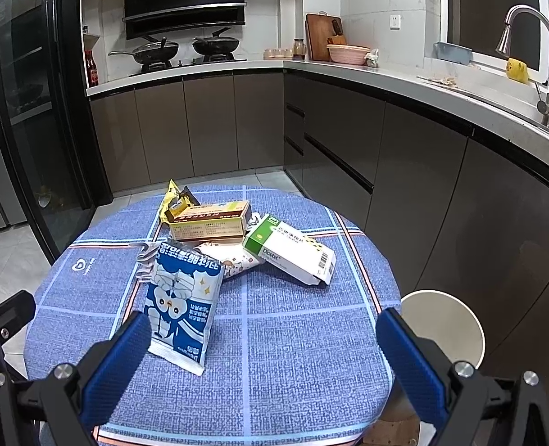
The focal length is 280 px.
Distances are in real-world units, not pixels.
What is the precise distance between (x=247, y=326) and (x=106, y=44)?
2333mm

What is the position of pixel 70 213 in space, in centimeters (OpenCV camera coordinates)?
(-118.9, -6.8, 129.7)

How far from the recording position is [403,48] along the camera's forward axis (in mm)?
1236

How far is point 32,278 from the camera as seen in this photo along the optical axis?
42.68 inches

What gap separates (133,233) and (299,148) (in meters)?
1.310

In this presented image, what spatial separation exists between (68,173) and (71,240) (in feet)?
1.426

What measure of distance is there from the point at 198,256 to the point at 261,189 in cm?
34.3

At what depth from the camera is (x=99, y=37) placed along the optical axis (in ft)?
4.684

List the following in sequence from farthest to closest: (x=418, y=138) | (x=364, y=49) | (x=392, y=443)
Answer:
(x=364, y=49) → (x=418, y=138) → (x=392, y=443)

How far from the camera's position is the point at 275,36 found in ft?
6.233

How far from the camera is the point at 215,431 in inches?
7.92

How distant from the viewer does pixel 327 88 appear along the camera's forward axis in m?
1.131

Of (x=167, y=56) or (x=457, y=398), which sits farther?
(x=167, y=56)

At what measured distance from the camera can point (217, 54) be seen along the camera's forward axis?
5.463 ft

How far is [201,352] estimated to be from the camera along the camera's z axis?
26.0 cm

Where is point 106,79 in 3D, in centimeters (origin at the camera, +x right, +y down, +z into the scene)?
(-131.3, -114.8, 168.2)

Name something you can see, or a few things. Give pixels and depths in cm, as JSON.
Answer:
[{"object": "tan carton", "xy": [210, 222], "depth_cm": 37.3}, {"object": "yellow wrapper", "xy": [172, 201], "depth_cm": 48.1}, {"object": "white bin", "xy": [442, 330], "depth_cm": 47.5}]

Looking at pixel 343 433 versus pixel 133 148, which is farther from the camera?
pixel 133 148
